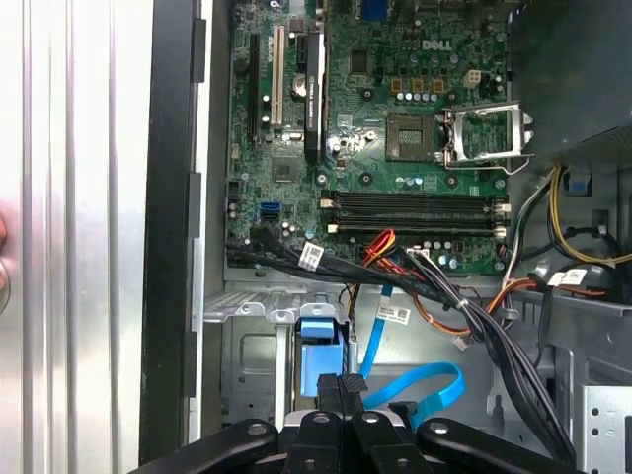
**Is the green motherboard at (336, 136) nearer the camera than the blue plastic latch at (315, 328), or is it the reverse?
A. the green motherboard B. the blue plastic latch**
B.

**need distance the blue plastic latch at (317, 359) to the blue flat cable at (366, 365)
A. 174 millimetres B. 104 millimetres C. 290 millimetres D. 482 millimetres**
B.

